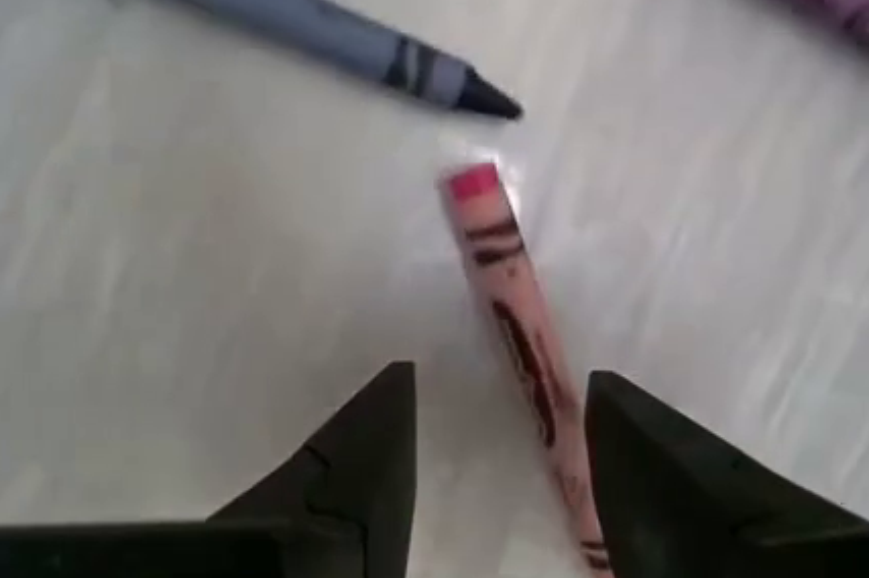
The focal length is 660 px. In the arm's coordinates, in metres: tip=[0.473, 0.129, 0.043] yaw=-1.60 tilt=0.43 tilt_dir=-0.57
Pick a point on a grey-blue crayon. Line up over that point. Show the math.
Grey-blue crayon: at (251, 5)
Where the gripper would land: (503, 399)
Error right in the picture: about -0.041 m
Error up in the picture: about 0.056 m
Picture right, in the arm's axes = (cos(yaw), sin(yaw)) = (cos(-1.60), sin(-1.60)) = (-0.029, -1.000)
Picture up, in the arm's axes = (-sin(yaw), cos(yaw)) = (1.000, -0.029)
Move = error right * picture right + error up * picture up = -0.041 * (-0.029, -1.000) + 0.056 * (1.000, -0.029) = (0.057, 0.039) m
Goal = tip + move = (0.473, 0.129) + (0.057, 0.039) = (0.530, 0.168) m
Length of the move = sqrt(0.057^2 + 0.039^2) = 0.069 m
Lined up already (within 0.02 m)? 0.069 >= 0.02, so no
